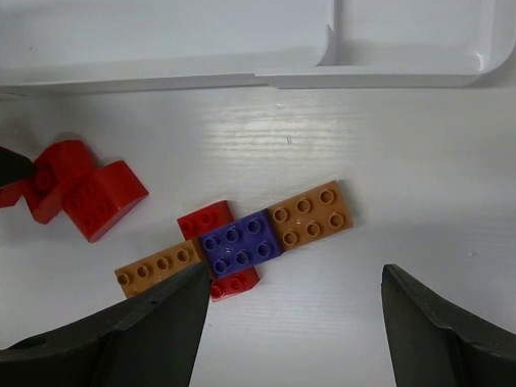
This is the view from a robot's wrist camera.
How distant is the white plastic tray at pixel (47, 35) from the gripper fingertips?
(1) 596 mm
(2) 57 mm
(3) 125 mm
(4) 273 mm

4

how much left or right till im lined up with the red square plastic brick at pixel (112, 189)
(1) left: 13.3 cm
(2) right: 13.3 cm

1

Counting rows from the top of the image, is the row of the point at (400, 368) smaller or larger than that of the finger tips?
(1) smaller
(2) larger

2

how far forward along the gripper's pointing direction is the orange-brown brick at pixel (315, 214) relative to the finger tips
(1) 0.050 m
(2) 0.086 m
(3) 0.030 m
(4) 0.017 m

2

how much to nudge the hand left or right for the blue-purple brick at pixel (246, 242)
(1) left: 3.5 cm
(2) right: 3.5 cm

1

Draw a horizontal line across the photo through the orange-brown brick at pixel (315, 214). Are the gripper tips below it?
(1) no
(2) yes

2

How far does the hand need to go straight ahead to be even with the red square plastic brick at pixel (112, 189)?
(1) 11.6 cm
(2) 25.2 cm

1

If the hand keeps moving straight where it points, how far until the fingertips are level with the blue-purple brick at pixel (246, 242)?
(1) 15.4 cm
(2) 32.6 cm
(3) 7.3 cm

3

